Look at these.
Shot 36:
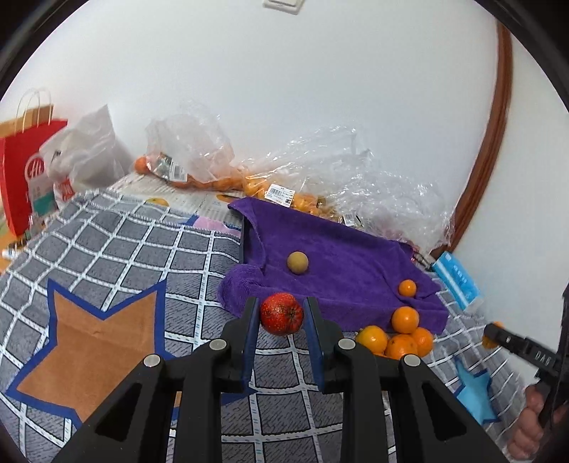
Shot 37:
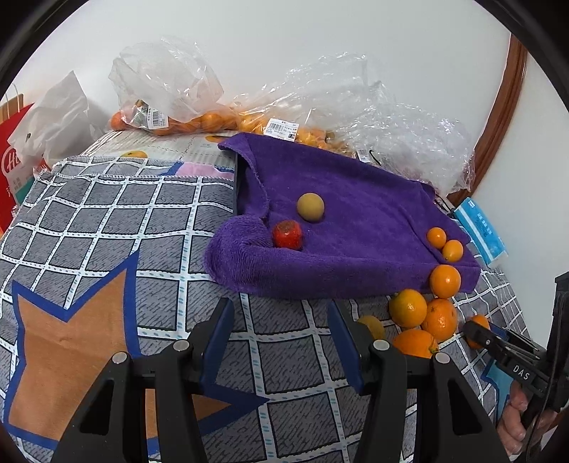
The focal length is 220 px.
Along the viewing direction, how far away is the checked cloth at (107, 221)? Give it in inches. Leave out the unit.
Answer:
5.7
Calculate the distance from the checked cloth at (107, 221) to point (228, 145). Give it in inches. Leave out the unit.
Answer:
5.9
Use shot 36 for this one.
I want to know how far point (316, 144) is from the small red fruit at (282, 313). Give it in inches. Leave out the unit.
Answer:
16.0
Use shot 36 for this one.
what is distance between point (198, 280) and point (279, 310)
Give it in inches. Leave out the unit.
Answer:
4.8
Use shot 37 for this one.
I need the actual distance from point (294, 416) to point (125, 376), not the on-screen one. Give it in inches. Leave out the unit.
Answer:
3.4
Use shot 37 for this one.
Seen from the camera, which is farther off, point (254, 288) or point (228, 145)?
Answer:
point (228, 145)
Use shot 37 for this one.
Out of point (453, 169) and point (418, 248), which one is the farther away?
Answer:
point (453, 169)
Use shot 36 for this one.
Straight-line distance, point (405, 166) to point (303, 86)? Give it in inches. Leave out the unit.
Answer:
14.0
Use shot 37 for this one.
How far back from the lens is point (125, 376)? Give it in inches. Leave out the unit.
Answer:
2.0
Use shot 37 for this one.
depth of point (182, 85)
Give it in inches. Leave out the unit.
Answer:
7.5
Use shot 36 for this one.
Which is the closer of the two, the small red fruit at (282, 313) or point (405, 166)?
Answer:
small red fruit at (282, 313)
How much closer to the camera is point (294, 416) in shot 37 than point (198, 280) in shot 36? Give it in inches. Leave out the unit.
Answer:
4.3
